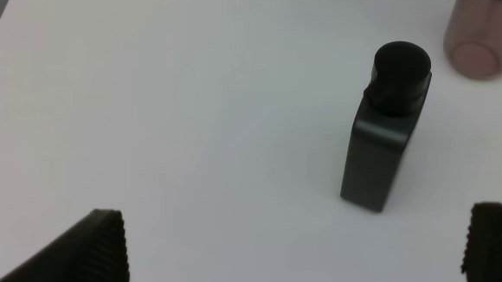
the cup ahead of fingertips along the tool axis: 10.6 inches
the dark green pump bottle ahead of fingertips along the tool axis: 6.4 inches
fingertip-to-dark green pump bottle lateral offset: right 2.2 inches
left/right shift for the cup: right 6.0 inches
